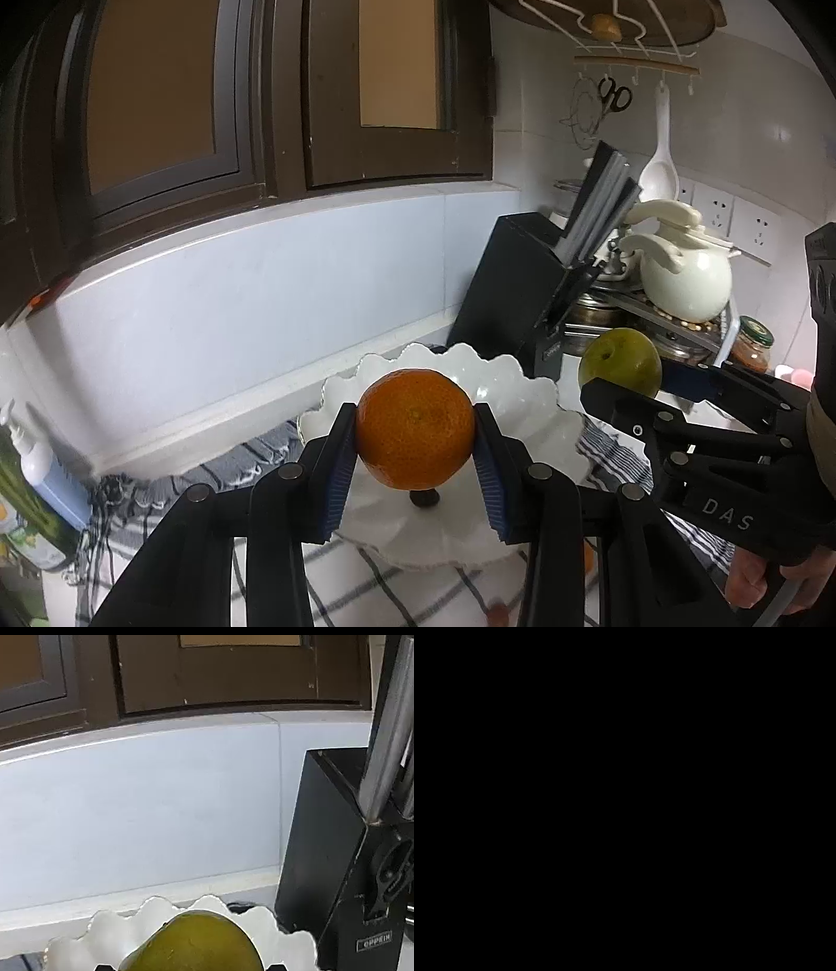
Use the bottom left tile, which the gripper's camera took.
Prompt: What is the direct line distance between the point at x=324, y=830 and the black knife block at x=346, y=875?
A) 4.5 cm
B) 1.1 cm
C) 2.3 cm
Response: A)

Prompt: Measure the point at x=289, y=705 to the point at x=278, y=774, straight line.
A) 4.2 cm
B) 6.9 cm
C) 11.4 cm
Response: C)

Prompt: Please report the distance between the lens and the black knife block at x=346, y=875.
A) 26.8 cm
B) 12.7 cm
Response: A)

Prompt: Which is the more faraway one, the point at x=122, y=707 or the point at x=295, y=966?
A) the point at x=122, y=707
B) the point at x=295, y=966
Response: A)

